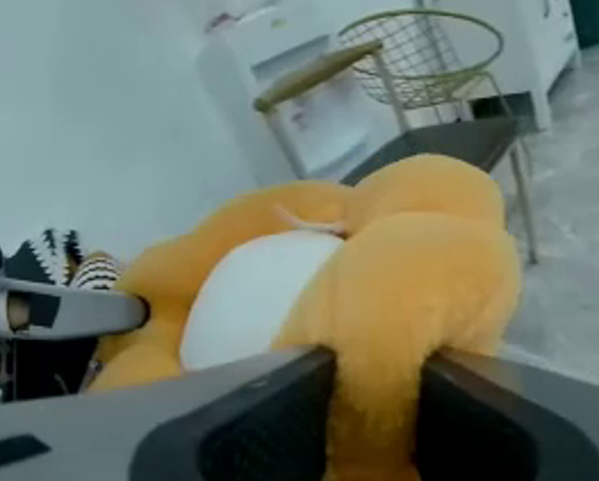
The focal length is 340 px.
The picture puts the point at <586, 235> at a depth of 74.0cm.
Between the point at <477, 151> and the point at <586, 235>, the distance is 49.6cm.
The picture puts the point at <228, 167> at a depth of 104.6cm.
